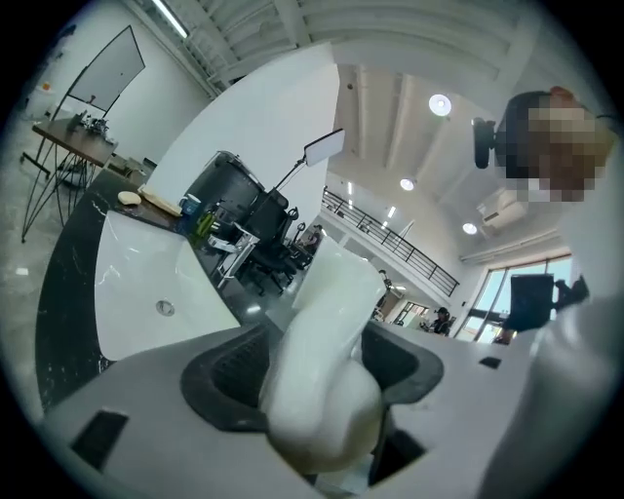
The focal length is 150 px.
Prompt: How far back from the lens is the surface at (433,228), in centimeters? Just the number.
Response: 530.1

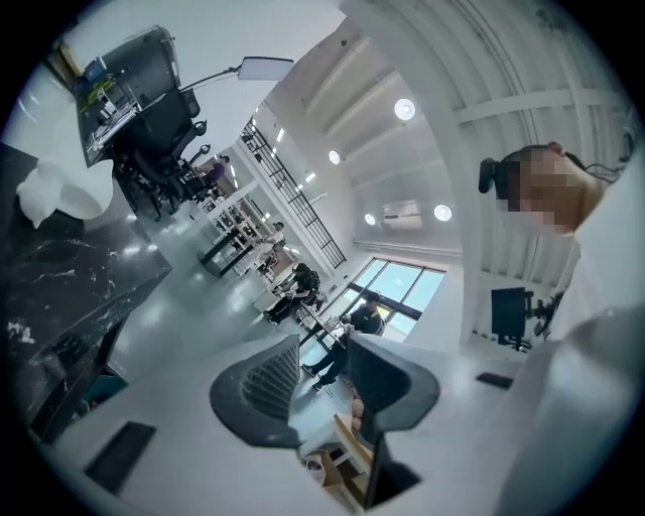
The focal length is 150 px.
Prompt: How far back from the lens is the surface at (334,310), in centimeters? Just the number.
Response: 575.4

